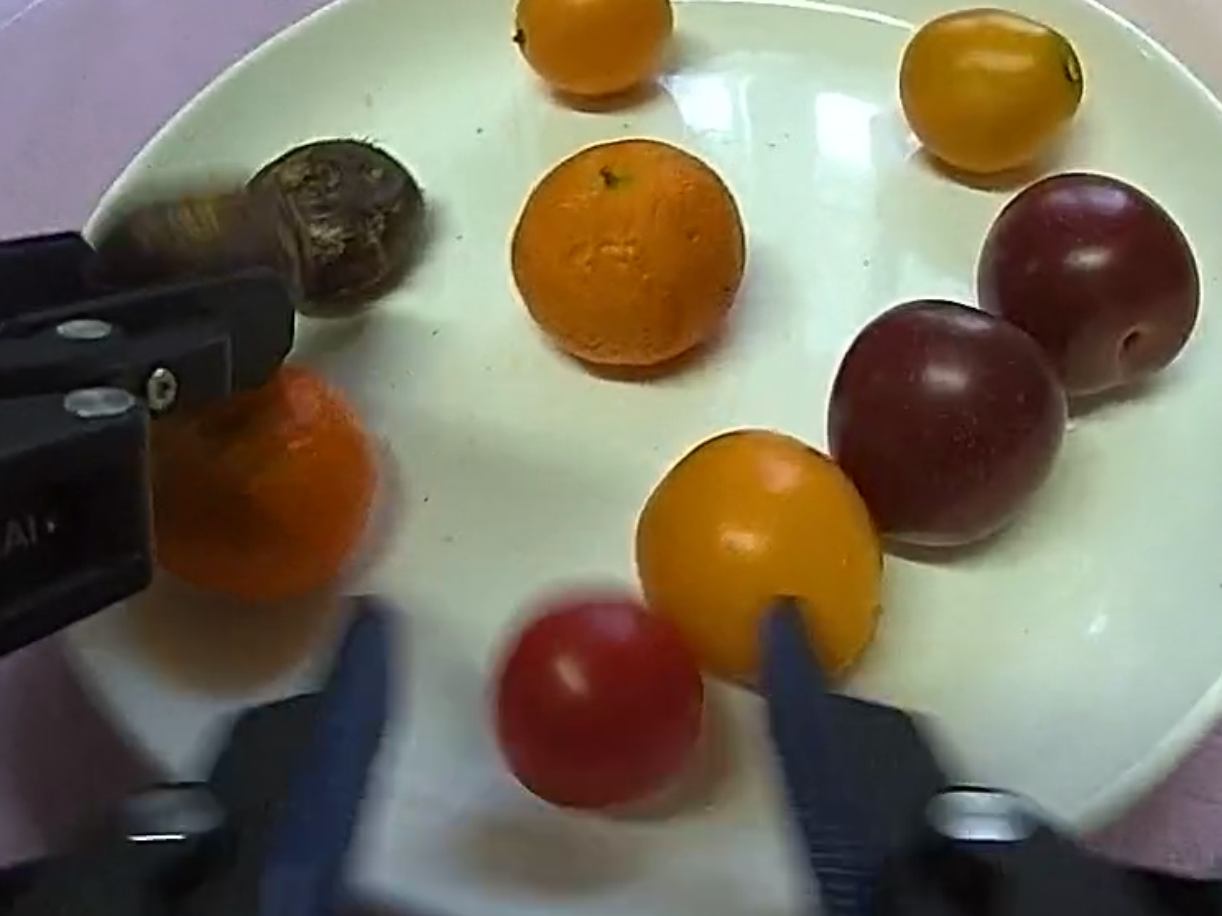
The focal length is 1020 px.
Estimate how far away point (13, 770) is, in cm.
16.8
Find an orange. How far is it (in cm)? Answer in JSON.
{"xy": [624, 245], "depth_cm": 17.8}
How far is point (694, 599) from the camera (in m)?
0.136
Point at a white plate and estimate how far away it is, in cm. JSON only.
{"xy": [1071, 653], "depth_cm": 14.3}
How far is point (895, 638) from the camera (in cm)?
15.6
